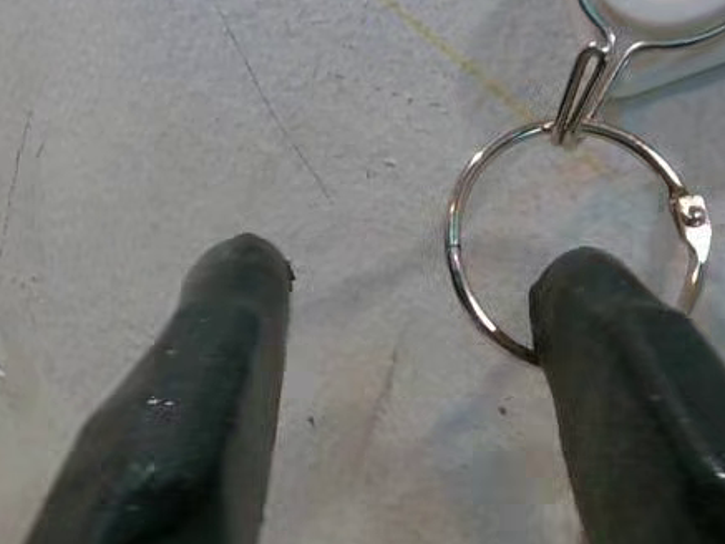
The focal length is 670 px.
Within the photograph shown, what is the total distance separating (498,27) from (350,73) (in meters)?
0.038

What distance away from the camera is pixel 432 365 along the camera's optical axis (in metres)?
0.154

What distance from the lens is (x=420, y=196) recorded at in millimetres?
152

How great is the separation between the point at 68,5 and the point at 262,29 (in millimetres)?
82

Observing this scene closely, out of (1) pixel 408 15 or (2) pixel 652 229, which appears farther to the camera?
(1) pixel 408 15

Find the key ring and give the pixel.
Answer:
(573,241)

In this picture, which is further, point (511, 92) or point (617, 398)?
point (511, 92)

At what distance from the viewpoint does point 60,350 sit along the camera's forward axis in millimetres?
241

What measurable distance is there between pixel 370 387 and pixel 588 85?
0.280ft

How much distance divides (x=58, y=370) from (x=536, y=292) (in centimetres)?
18.9

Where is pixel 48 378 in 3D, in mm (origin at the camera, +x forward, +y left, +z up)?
(247, 115, -39)

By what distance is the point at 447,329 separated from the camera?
15.1 cm

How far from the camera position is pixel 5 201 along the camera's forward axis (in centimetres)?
24.7

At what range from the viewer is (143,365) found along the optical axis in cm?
7.1

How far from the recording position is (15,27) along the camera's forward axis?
0.752 feet

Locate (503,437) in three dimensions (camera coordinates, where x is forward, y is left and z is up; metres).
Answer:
(0.145, -0.030, -0.036)

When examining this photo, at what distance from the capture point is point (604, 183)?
0.419 ft

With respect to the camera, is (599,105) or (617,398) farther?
(599,105)
